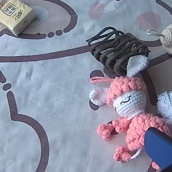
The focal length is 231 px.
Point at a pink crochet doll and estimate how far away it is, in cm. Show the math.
Location: (126, 110)
Edges: (116, 77), (140, 152)
Size in the image = √((140 - 116)² + (152 - 77)²) = 79 px
Actual size ≈ 10.4 cm
Depth = focal length · actual size / size in the image = 231 · 10.4 / 79 = 30.4 cm
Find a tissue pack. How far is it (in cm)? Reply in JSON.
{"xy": [13, 14], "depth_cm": 39.2}
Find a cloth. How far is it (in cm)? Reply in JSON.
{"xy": [37, 82], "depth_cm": 35.9}
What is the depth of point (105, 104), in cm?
33.1
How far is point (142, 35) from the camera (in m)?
0.37
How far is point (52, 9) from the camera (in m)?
0.41
